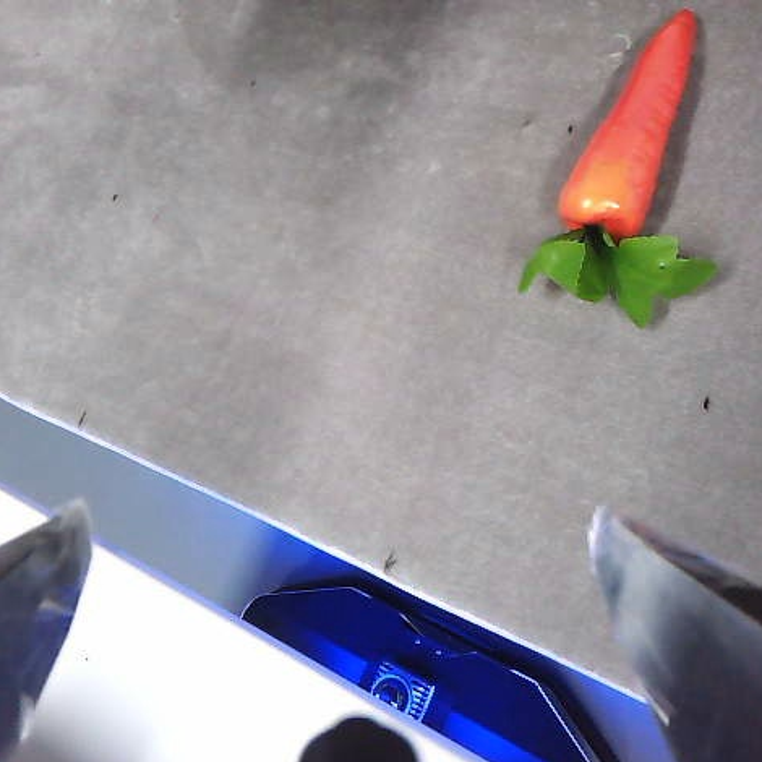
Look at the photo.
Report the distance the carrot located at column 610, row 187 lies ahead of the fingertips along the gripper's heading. 234mm
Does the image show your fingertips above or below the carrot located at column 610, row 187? below
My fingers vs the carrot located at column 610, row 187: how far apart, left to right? right 122mm
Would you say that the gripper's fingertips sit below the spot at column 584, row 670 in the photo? no
